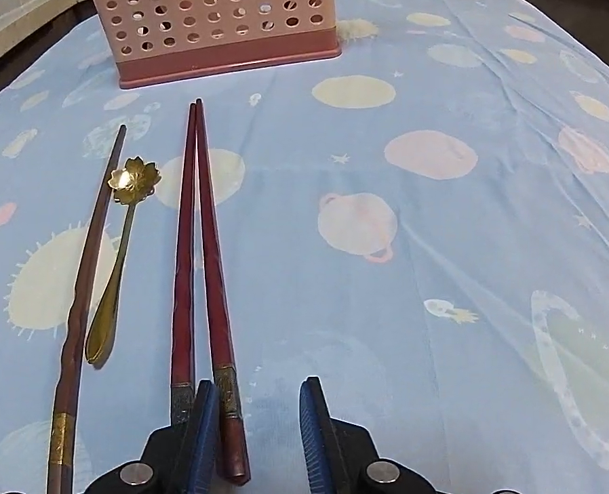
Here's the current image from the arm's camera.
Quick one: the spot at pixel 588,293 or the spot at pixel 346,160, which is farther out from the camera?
The spot at pixel 346,160.
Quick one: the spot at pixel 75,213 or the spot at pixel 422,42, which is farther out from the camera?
The spot at pixel 422,42.
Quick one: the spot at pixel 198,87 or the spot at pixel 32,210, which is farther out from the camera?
The spot at pixel 198,87.
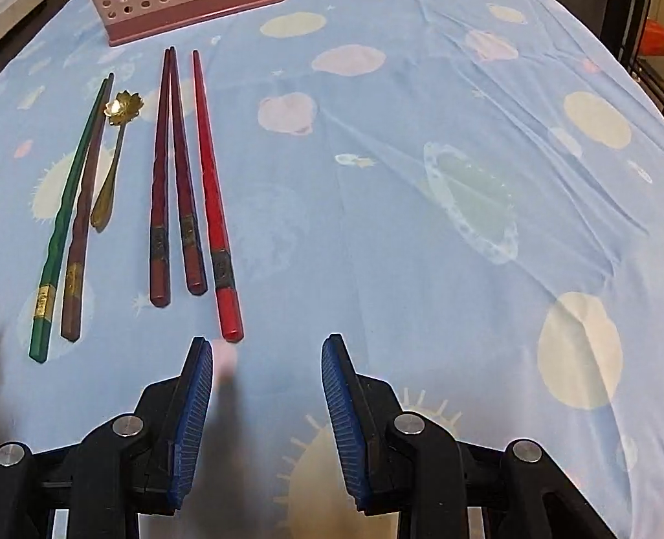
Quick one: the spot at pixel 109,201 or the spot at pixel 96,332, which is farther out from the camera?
The spot at pixel 109,201.
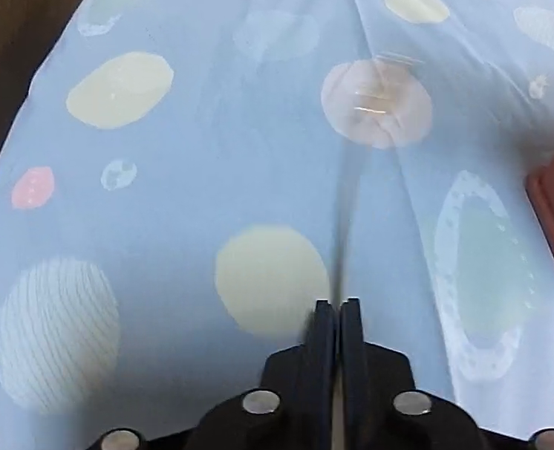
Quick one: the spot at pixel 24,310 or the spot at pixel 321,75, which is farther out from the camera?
The spot at pixel 321,75.
